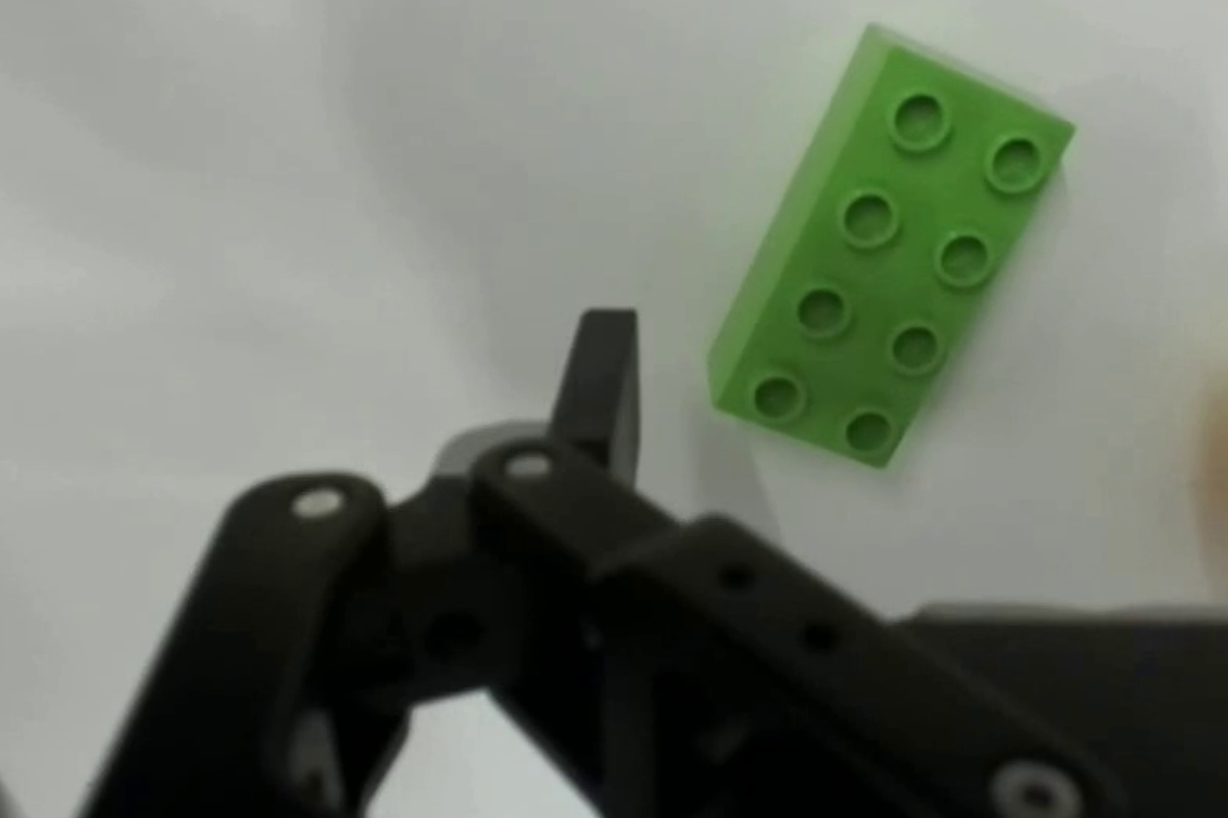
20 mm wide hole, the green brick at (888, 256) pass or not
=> No
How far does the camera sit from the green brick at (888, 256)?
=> Around 179 mm
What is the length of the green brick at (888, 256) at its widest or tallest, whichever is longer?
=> Around 65 mm
